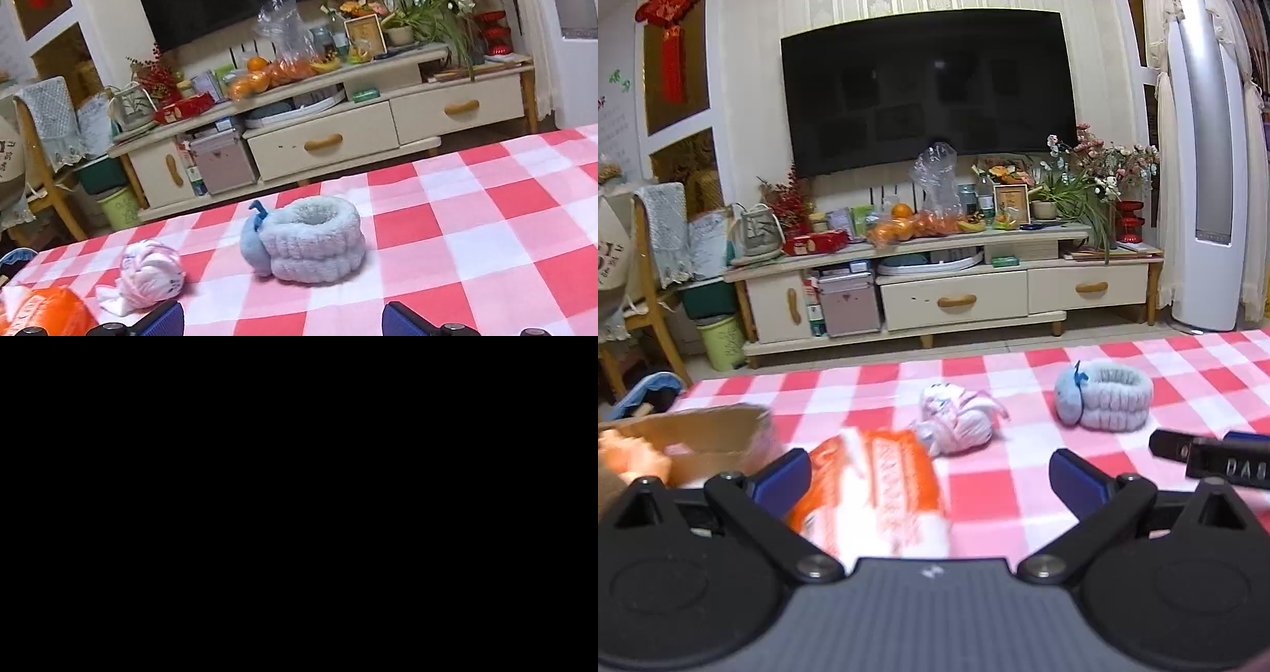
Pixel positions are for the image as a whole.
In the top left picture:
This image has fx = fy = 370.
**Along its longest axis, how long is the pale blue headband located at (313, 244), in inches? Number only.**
3.7

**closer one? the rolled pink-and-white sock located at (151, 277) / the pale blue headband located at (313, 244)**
pale blue headband

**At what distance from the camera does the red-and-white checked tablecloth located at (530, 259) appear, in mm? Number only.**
208

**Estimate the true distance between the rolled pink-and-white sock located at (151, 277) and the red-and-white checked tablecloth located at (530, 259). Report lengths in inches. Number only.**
11.4

